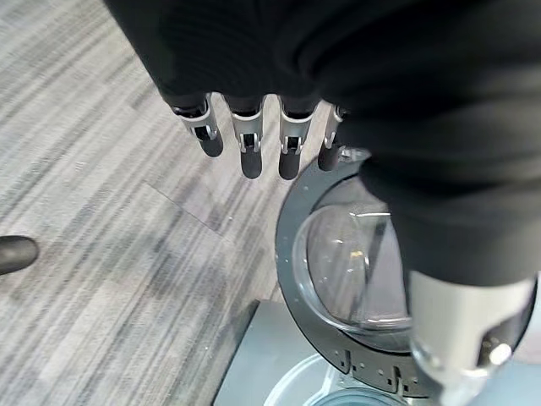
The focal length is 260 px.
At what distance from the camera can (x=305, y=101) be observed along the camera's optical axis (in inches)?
3.64

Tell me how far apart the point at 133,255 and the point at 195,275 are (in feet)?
0.48

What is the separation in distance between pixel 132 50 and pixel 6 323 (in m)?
0.57

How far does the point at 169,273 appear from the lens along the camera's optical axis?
0.59m

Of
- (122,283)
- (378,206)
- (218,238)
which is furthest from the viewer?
(218,238)

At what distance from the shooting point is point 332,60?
5.4 centimetres

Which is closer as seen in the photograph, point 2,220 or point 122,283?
point 2,220

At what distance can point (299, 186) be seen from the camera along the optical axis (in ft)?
1.70

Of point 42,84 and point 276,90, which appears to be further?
point 42,84

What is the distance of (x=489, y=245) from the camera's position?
0.167ft

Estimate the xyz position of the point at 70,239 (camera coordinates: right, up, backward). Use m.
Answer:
(-0.373, -0.040, -0.482)

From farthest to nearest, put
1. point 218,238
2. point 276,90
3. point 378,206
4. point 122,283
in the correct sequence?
point 218,238 → point 122,283 → point 378,206 → point 276,90

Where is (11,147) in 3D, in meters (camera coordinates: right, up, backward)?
(-0.439, 0.117, -0.436)

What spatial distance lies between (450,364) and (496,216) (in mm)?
47

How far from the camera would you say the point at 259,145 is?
161mm

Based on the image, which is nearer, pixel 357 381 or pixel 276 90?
pixel 276 90

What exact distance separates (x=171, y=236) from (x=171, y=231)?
0.01 meters

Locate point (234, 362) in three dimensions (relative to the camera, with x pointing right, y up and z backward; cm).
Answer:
(-10.1, -35.1, -64.3)

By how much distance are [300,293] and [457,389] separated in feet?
1.33

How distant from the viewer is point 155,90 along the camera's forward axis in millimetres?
599

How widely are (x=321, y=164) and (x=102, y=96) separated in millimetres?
559

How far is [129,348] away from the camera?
0.54 m

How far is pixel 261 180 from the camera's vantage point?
792 millimetres
